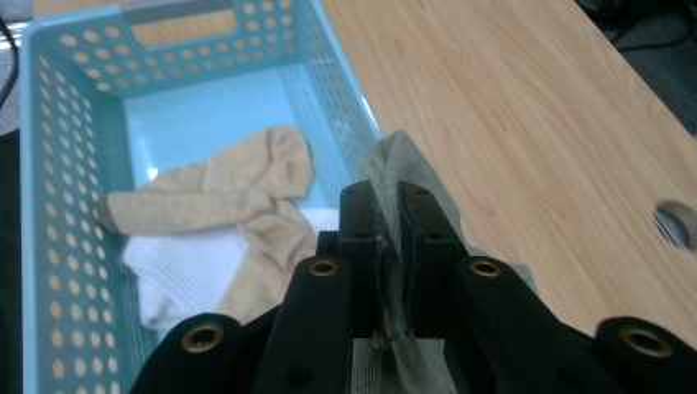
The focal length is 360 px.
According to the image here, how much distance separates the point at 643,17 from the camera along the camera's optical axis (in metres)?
1.41

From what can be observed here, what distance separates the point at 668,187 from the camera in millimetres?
339

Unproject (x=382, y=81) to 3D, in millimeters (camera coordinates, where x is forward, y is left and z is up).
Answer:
(361, -35, 117)

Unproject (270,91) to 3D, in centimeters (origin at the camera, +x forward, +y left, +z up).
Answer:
(34.1, 7.4, 10.1)

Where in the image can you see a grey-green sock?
(393, 164)

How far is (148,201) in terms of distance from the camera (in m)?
0.25

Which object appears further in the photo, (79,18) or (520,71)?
(520,71)

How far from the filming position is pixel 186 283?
247 mm

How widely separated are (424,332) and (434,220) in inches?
0.98

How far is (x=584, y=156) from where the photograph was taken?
0.34 meters

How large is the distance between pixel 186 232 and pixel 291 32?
19.9cm

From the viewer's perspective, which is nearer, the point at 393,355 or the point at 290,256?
the point at 393,355

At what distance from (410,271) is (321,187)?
227mm

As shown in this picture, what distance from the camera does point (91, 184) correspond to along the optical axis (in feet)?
0.86

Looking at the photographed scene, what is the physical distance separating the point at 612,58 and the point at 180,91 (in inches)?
18.48

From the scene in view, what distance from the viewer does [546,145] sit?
0.35 metres

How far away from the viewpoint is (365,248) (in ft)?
0.25
